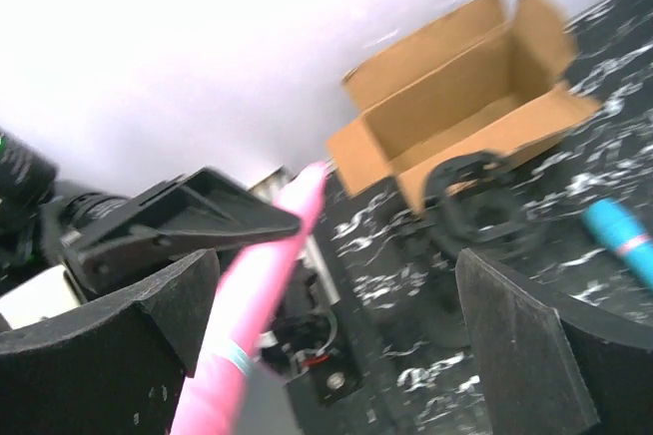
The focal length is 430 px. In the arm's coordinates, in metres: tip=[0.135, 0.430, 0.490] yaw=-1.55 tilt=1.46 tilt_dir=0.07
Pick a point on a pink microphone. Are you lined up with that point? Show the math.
Pink microphone: at (253, 305)
Where the gripper would land if it went straight down: (482, 409)
Gap right in the picture ≈ -0.066 m
Gap up in the picture ≈ 0.009 m
Picture right, in the arm's axes = (cos(yaw), sin(yaw)) = (cos(-1.55), sin(-1.55)) = (0.021, -1.000)
Picture up, in the arm's axes = (-sin(yaw), cos(yaw)) = (1.000, 0.021)
Move = gap right * picture right + gap up * picture up = -0.066 * (0.021, -1.000) + 0.009 * (1.000, 0.021) = (0.008, 0.066) m
Goal = tip + move = (0.135, 0.430) + (0.008, 0.066) = (0.143, 0.496) m
Length of the move = sqrt(0.008^2 + 0.066^2) = 0.066 m
Lined up (within 0.02 m)? 0.066 >= 0.02, so no
